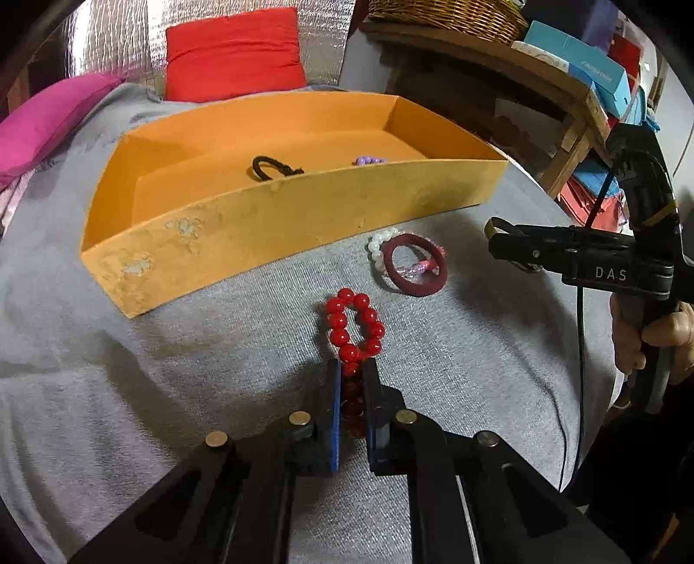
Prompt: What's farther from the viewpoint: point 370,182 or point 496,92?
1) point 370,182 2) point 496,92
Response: 2

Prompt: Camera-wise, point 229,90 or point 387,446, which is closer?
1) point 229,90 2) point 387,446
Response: 2

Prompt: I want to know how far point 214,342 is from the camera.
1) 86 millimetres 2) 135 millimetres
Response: 2

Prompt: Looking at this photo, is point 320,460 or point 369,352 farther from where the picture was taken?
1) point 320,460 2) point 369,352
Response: 2

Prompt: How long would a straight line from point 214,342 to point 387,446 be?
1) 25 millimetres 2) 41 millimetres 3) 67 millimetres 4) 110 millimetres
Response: 4

